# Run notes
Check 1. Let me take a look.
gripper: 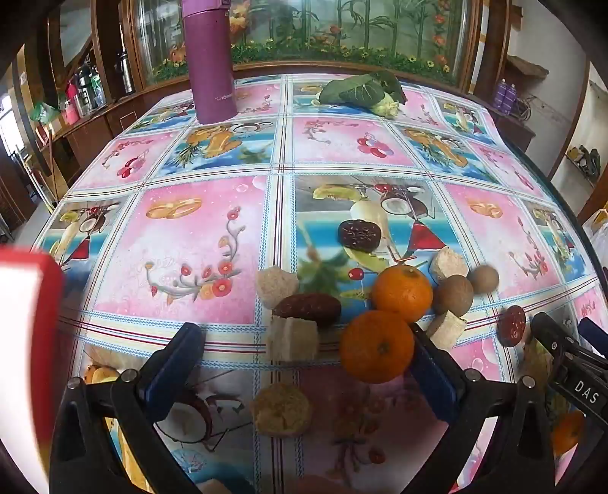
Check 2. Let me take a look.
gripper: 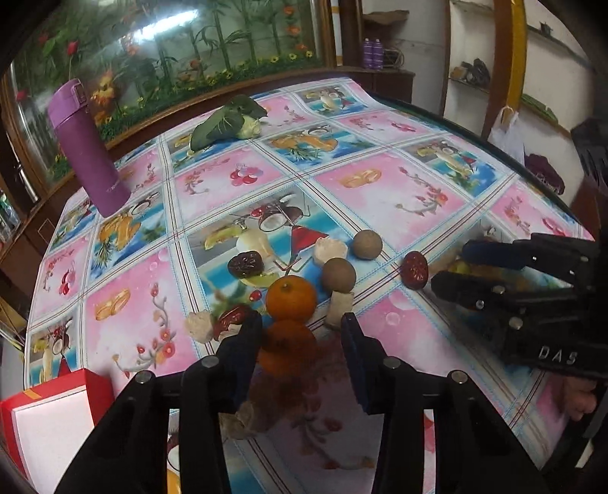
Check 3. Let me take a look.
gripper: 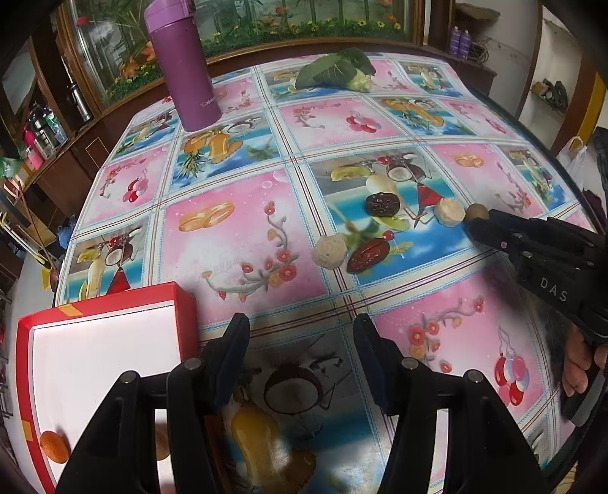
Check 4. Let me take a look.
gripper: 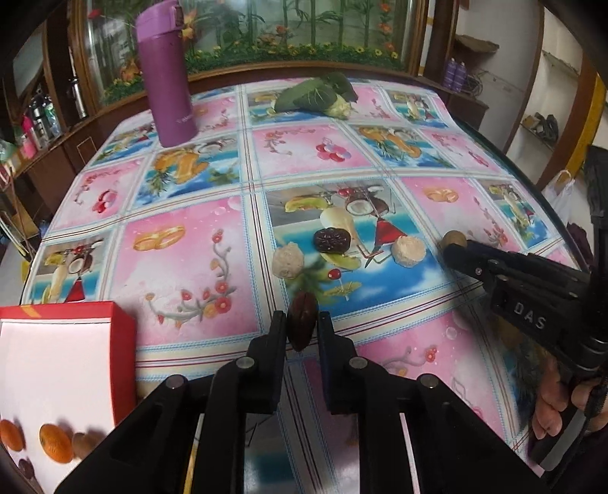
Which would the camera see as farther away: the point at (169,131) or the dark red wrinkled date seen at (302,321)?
The point at (169,131)
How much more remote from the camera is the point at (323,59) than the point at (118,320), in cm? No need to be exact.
78cm
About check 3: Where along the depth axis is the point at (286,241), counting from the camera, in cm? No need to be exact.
17cm
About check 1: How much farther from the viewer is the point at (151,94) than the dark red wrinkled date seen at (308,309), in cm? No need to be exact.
73cm
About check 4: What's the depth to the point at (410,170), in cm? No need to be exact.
25cm
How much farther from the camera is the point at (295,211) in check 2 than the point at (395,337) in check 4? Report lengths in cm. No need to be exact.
8cm
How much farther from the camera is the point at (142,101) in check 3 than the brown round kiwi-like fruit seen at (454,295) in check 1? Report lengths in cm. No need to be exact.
67cm
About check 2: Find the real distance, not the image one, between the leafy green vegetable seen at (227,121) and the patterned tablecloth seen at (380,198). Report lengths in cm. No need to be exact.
27cm
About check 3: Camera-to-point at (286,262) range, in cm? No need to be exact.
16cm
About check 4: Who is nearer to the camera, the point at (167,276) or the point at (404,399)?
The point at (404,399)
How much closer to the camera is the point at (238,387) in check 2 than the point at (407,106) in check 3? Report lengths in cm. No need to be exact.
21cm
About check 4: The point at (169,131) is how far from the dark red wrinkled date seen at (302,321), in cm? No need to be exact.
32cm
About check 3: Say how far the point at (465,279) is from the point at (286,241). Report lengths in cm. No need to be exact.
14cm
